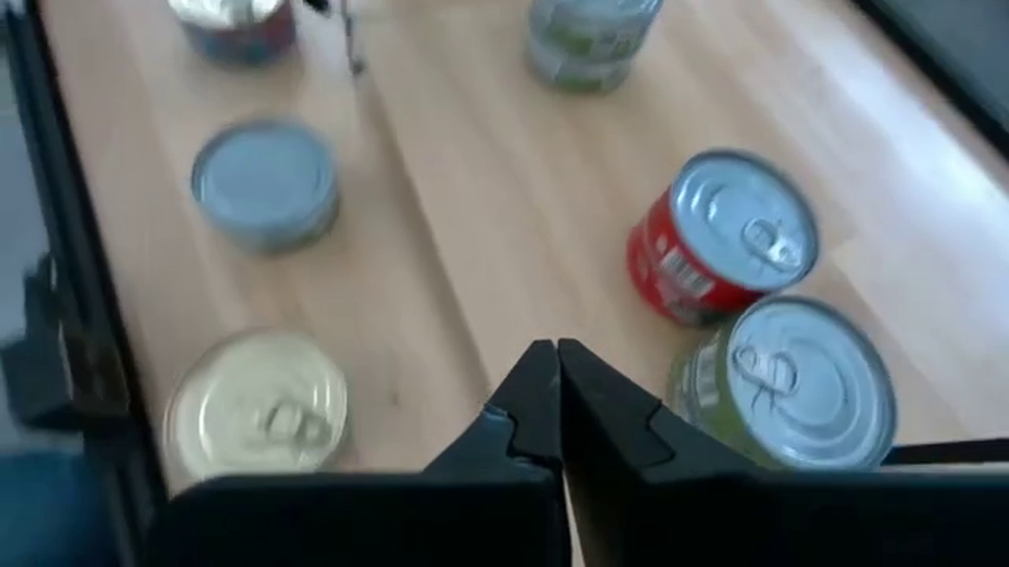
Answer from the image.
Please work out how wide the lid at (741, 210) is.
~8.4 centimeters

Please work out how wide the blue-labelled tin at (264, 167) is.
~8.2 centimeters

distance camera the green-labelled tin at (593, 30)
~33.6 centimeters

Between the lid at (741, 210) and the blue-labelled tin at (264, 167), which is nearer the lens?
The lid

